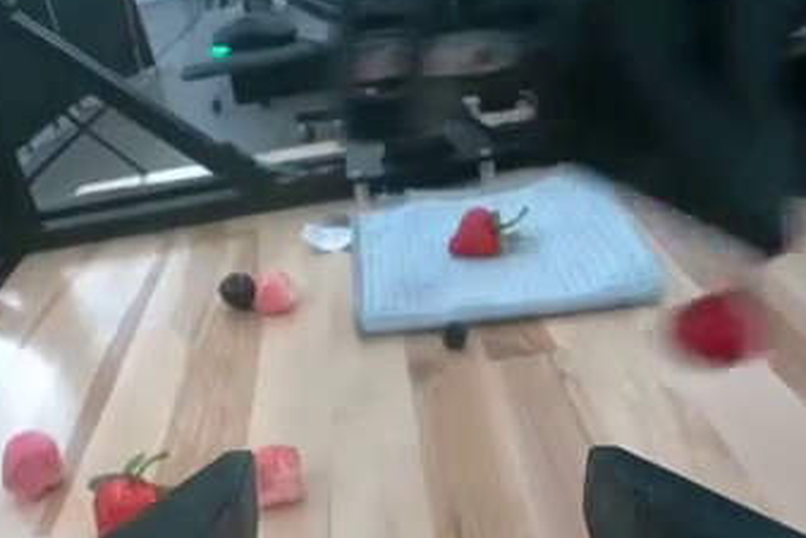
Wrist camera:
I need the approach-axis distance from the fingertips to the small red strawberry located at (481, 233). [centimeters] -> 40 cm
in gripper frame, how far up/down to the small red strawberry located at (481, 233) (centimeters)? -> 6 cm down
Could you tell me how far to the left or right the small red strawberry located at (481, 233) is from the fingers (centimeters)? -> 8 cm right
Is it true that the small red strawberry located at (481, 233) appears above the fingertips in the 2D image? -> yes
